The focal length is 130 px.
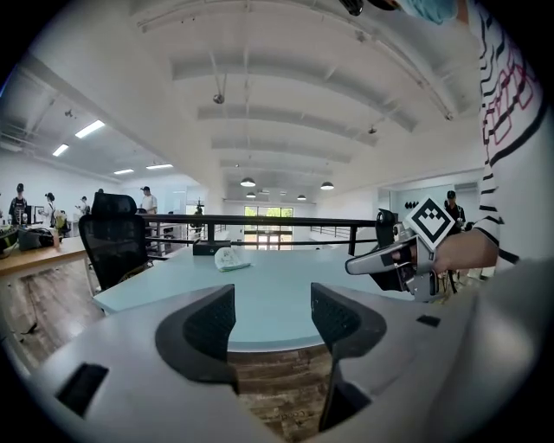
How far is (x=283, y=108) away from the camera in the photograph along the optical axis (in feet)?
9.578

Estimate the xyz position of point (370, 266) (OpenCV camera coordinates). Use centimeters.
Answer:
(15.7, 7.7, 18.4)

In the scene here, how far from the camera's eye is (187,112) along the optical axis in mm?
2357

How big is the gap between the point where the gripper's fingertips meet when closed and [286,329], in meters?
0.252

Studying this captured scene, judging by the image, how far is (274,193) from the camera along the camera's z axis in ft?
21.541

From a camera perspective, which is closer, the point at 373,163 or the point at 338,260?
the point at 338,260

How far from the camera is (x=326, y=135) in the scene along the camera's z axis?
149.70 inches

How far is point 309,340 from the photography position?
8.78 inches

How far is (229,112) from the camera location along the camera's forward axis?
2922mm

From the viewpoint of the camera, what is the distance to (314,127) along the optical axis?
11.159 ft

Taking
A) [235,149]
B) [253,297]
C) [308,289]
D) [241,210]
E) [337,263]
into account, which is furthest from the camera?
[241,210]

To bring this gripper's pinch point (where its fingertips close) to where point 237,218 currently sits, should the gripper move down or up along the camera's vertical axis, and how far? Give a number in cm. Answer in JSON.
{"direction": "up", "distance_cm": 7.4}

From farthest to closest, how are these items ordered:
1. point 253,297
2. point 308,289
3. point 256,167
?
point 256,167
point 308,289
point 253,297

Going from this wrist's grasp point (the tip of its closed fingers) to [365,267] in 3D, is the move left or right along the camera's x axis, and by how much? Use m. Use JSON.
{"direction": "right", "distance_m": 0.143}

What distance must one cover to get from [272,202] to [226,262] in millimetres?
6146

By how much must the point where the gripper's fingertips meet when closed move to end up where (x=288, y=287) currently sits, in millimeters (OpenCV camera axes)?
(38, 199, 351)

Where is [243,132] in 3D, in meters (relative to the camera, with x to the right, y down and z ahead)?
(-1.077, -2.908, 3.774)

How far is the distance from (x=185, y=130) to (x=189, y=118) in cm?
34.6

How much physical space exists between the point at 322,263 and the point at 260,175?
241.15 inches

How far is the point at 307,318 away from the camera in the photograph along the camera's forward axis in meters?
0.292

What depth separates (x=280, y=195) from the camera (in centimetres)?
661.8

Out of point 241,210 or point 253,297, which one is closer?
point 253,297

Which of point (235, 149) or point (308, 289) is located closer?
point (308, 289)

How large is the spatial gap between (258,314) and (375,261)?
310mm

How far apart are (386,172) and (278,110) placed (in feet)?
13.424

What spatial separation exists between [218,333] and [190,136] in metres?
4.324

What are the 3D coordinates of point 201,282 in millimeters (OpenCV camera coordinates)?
(-295, 242, 445)
